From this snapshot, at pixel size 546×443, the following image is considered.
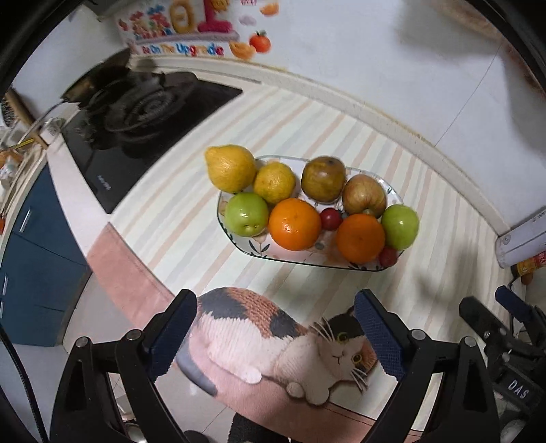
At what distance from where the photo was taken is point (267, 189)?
0.851ft

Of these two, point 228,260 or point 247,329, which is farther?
point 228,260

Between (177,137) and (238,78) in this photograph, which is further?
(238,78)

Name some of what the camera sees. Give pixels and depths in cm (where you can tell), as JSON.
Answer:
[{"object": "glass plate", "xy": [246, 247]}, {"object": "printed cat", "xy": [283, 344], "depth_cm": 24.0}, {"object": "striped mat", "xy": [164, 218], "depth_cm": 29.9}, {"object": "stove", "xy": [137, 116], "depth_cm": 36.3}]

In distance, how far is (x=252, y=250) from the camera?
0.259 metres

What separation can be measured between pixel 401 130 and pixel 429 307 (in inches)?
13.44

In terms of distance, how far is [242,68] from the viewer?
0.419 m

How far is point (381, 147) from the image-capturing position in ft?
1.187

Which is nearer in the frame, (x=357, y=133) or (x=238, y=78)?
(x=357, y=133)

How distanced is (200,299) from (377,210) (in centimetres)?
26.0

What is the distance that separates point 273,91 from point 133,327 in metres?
0.553

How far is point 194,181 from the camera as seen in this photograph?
0.323m

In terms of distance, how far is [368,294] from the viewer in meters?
0.103

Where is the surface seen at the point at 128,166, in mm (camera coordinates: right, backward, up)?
(-296, -334, 131)

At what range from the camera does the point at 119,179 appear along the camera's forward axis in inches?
12.74

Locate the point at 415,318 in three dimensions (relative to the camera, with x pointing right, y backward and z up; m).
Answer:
(0.216, -0.247, -0.133)

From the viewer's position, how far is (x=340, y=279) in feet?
0.888

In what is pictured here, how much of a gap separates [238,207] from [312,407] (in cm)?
28.4
